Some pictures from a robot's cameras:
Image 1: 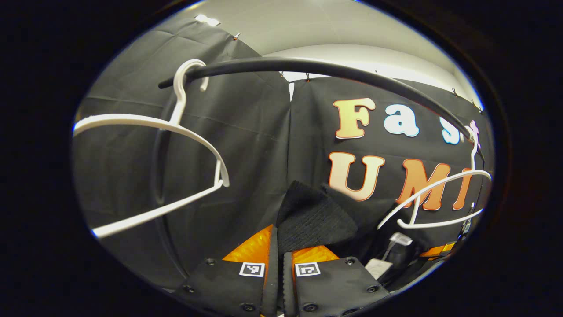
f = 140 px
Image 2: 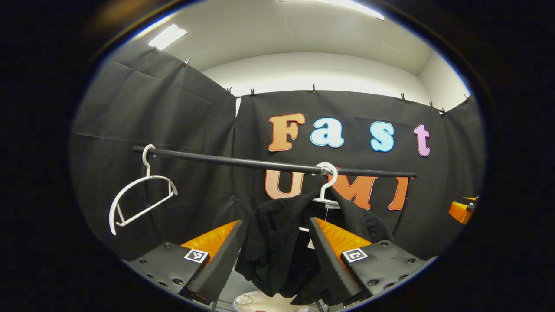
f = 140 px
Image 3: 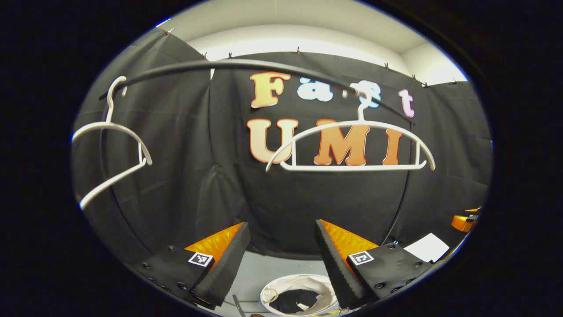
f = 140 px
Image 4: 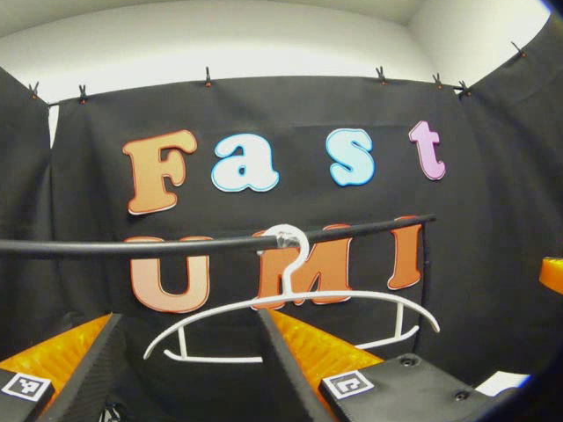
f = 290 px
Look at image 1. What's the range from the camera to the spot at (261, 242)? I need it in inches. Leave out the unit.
3.8

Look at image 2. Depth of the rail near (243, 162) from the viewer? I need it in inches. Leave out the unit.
10.7

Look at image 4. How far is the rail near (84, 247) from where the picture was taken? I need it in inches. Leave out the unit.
7.3

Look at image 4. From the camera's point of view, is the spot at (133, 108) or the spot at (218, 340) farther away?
spot at (218, 340)

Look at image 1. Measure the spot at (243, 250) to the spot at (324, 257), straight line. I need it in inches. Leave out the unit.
2.3

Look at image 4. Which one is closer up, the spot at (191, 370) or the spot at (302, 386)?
spot at (302, 386)

